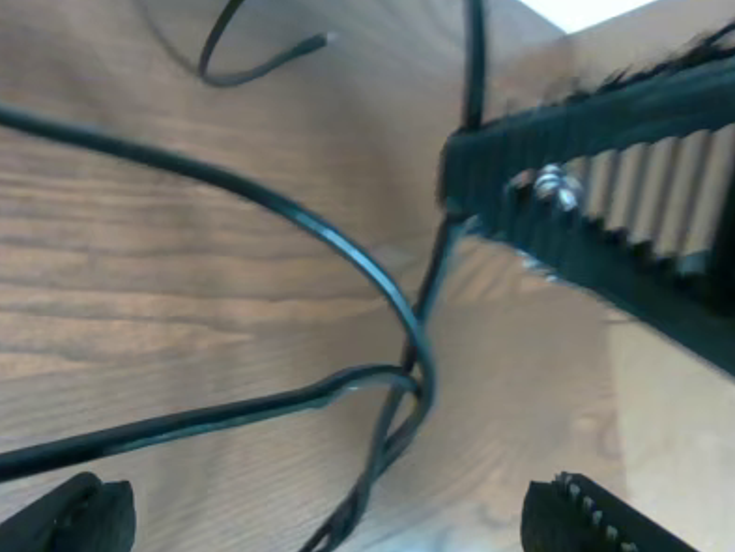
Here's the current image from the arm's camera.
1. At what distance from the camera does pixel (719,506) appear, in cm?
80.7 centimetres.
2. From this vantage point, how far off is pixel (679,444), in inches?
32.8 inches.
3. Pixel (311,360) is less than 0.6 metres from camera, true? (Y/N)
Y.
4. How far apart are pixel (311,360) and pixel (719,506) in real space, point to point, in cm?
68.7 centimetres.
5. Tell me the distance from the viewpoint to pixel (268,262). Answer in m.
0.380 metres.
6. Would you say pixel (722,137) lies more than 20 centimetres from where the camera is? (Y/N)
N.
